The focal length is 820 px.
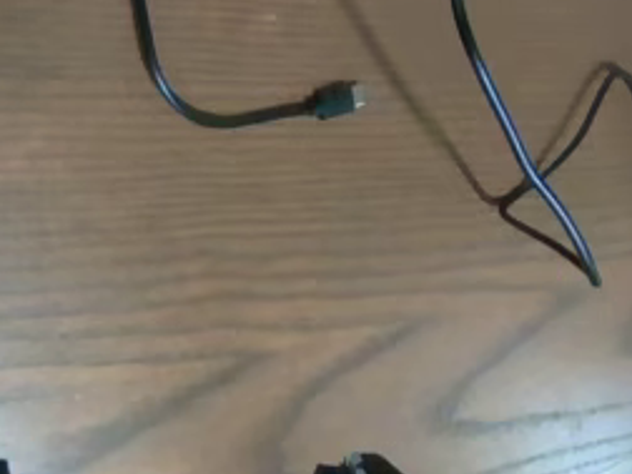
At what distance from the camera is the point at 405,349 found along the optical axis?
0.36 m

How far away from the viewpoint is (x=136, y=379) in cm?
28.3

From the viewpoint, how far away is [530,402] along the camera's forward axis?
0.42 m

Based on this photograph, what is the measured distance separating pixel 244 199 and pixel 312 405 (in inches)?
3.56

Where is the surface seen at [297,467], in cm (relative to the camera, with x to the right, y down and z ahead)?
(-0.9, 9.2, 33.4)

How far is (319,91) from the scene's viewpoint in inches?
12.66

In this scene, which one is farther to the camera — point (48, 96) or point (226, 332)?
point (226, 332)

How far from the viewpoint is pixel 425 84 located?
1.172ft

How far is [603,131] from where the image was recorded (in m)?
0.44

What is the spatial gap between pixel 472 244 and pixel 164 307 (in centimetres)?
15.8

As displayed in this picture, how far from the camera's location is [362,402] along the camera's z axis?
352 millimetres

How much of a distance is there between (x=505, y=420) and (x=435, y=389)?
52 millimetres

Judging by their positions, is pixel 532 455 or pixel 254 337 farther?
pixel 532 455

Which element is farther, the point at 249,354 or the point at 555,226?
the point at 555,226

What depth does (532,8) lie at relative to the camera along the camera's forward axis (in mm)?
396

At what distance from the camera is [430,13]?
35.5 cm

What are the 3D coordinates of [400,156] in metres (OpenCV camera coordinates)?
(0.033, -0.034, 0.352)

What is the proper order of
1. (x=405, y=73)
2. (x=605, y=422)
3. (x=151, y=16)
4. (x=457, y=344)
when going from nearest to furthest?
1. (x=151, y=16)
2. (x=405, y=73)
3. (x=457, y=344)
4. (x=605, y=422)

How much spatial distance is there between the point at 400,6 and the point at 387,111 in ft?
0.14

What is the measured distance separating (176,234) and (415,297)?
0.12 metres

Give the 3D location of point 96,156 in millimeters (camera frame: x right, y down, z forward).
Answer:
(-74, -27, 265)

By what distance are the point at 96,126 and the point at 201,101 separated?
0.139 feet

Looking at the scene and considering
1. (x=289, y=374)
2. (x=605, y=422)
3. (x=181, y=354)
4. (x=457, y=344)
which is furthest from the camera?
(x=605, y=422)
